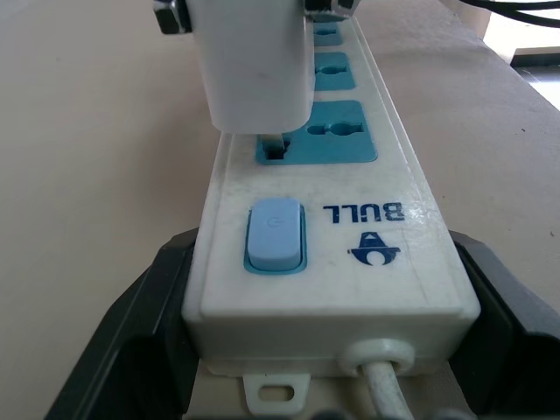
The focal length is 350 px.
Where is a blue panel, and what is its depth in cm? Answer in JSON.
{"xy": [317, 133], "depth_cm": 10.3}
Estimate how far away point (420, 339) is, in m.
0.067
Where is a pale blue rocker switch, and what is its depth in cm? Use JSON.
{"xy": [274, 234], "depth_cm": 7.1}
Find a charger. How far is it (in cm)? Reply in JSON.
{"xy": [256, 61], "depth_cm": 6.8}
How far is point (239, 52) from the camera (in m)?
0.066
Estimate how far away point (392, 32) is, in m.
0.225
